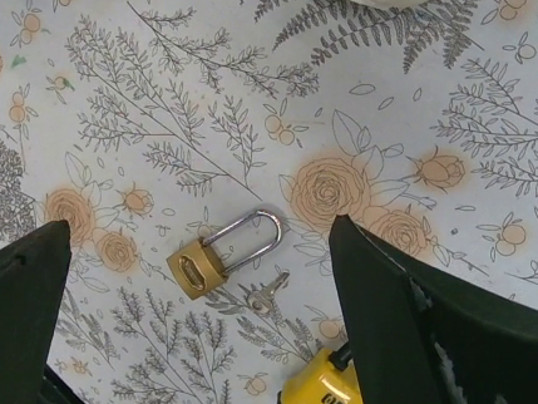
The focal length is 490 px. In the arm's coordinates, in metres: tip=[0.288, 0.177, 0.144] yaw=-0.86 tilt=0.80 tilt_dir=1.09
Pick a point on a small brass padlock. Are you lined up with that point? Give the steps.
Small brass padlock: at (197, 267)
Where the gripper would land if lowered vertically: (290, 170)
Error right in the image ~ -0.052 m
Error up in the image ~ -0.060 m
Image right, in the arm's axes = (cos(yaw), sin(yaw)) = (cos(-0.86), sin(-0.86)) = (0.652, -0.758)
Image up, in the arm's axes = (-sin(yaw), cos(yaw)) = (0.758, 0.652)
Move = error right * image right + error up * image up = -0.052 * (0.652, -0.758) + (-0.060) * (0.758, 0.652) = (-0.079, 0.000) m
New position = tip + move = (0.288, 0.177) + (-0.079, 0.000) = (0.209, 0.177) m
Length of the move = sqrt((-0.079)**2 + 0.000**2) = 0.079 m
Lined up (within 0.02 m)? 0.079 >= 0.02, so no
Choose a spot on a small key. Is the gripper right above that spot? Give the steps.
Small key: at (261, 300)
Where the gripper would land if lowered vertically: (290, 170)
Error right in the image ~ -0.016 m
Error up in the image ~ -0.078 m
Image right, in the arm's axes = (cos(yaw), sin(yaw)) = (cos(-0.86), sin(-0.86)) = (0.652, -0.758)
Image up, in the arm's axes = (-sin(yaw), cos(yaw)) = (0.758, 0.652)
Move = error right * image right + error up * image up = -0.016 * (0.652, -0.758) + (-0.078) * (0.758, 0.652) = (-0.070, -0.039) m
New position = tip + move = (0.288, 0.177) + (-0.070, -0.039) = (0.218, 0.138) m
Length of the move = sqrt((-0.070)**2 + (-0.039)**2) = 0.080 m
Lined up (within 0.02 m)? 0.080 >= 0.02, so no
